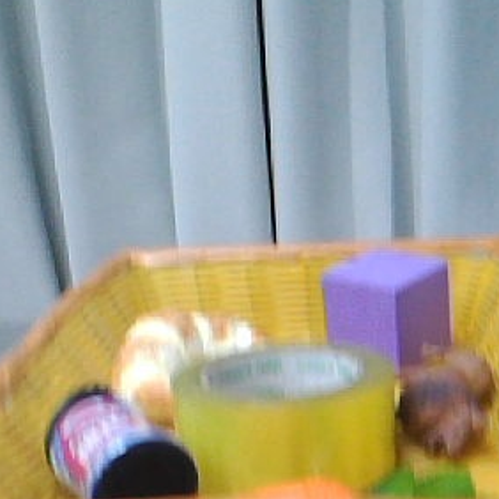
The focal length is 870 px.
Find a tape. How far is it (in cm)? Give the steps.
Location: (271, 414)
Edges: (175, 423), (393, 414)
Apparent size = sqrt((393 - 175)^2 + (423 - 414)^2) = 218 px
Actual size ≈ 10.3 cm
Distance = focal length * actual size / apparent size = 870 * 10.3 / 218 = 41.1 cm
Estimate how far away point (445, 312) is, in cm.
57.0
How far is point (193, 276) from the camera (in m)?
0.62
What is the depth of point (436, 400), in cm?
44.7
